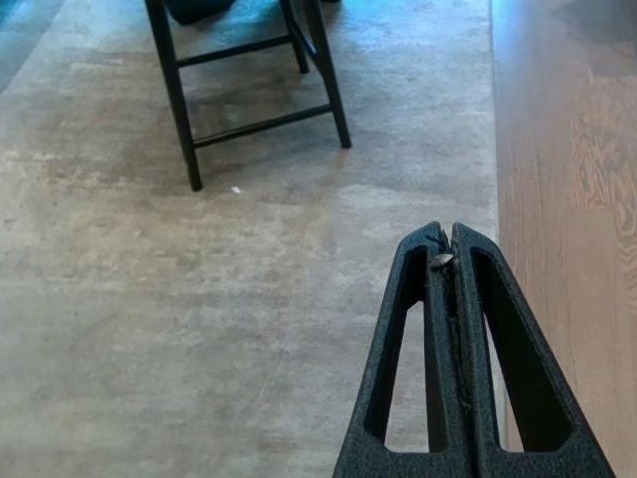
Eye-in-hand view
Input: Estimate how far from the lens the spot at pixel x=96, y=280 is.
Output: 156.9cm
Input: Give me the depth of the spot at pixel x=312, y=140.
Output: 180.9cm
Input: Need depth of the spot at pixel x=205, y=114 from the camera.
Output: 193.7cm
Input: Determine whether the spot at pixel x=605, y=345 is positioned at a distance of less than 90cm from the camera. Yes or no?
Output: no
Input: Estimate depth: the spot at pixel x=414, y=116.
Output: 182.7cm
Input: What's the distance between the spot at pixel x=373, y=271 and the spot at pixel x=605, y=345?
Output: 51.9cm
